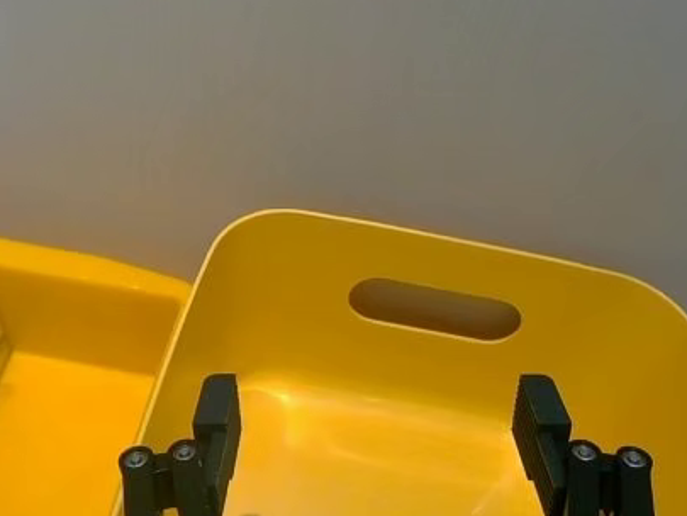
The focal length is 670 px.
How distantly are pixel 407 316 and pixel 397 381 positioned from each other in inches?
1.43

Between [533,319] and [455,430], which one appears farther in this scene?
[455,430]

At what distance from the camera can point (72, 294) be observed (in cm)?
29.9

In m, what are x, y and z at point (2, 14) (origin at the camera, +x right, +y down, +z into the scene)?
(-0.124, -0.089, 0.241)

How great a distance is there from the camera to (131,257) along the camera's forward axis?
1.069 ft

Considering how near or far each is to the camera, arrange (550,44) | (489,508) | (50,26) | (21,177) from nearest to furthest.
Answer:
(550,44) < (50,26) < (21,177) < (489,508)

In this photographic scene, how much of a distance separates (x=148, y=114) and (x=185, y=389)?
0.359 ft

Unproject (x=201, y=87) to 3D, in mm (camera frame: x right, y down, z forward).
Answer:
(-54, -65, 252)

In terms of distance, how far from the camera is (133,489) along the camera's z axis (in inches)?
5.45

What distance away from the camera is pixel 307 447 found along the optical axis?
1.087 feet

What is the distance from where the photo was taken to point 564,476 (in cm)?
14.5

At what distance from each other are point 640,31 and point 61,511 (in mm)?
296

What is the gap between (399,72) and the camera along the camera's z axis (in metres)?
0.237

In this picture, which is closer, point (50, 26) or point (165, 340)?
point (50, 26)

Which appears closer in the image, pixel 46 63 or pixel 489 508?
pixel 46 63

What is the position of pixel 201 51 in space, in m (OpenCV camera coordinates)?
(-0.052, -0.075, 0.242)

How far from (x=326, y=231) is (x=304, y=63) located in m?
0.071

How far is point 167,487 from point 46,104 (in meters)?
0.186

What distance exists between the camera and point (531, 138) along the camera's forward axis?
24.9cm

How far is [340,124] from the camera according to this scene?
0.840 feet

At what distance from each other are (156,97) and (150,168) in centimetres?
3.8

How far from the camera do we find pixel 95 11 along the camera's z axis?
0.235 metres

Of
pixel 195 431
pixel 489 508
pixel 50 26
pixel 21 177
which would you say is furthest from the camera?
pixel 489 508
